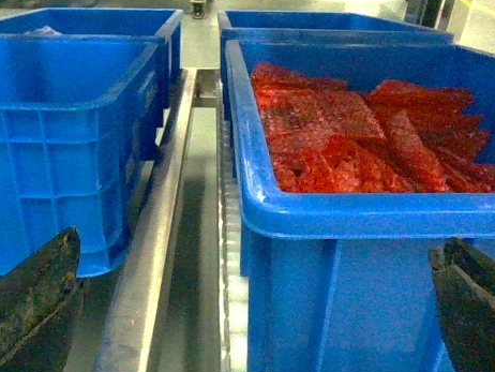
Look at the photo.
For the TCP to aim directly at the metal divider rail at (151, 277), the required in-plane correction is 0.06 meters to the left and 0.21 meters down.
The lateral offset of the box at (0, 148) from the gripper fingertips is 0.17 meters to the left.
Relative to the camera, the metal divider rail at (151, 277) sits at a depth of 0.36 meters.
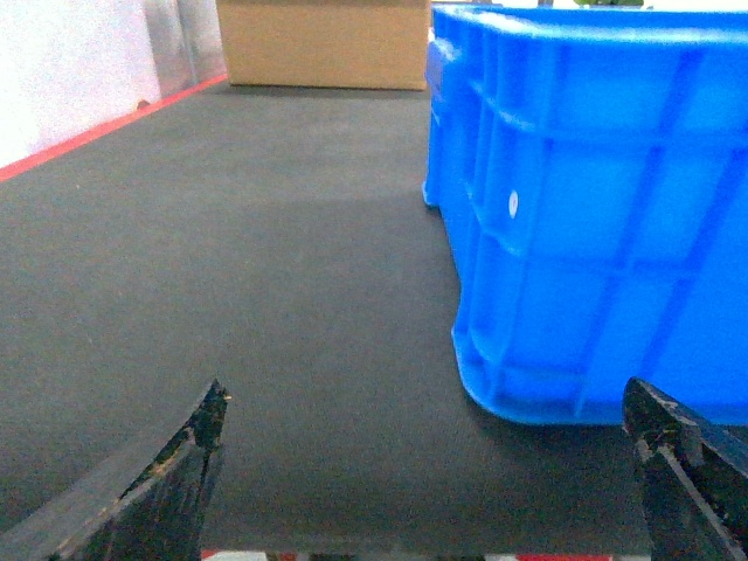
For the TCP to aim directly at the blue crate at (596, 223), the required in-plane correction is 0.07 meters to the right and 0.00 meters up.
Relative to the camera, the blue crate at (596, 223) sits at a depth of 0.17 meters.
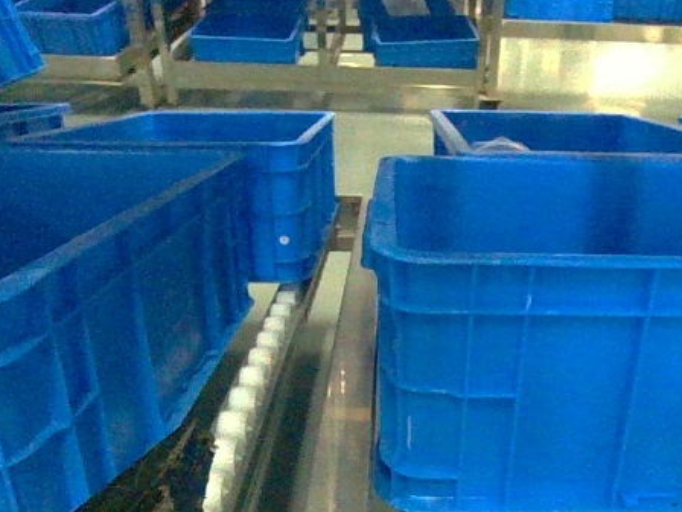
Relative to the camera, the box at (635, 340) sits at a depth of 0.31 meters.
